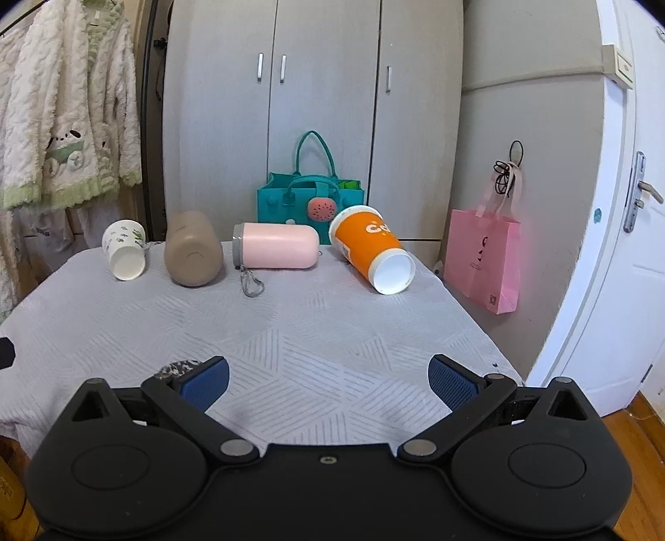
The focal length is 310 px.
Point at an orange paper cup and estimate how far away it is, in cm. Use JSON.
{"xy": [371, 248], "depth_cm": 37.5}
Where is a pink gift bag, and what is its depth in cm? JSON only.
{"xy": [484, 258], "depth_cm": 82.5}
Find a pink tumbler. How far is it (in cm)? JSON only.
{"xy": [276, 246], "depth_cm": 39.4}
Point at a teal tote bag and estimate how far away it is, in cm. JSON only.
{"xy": [309, 197], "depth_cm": 79.9}
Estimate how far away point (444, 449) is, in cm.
5.5
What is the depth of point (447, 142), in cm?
100.3
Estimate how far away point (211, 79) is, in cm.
74.8
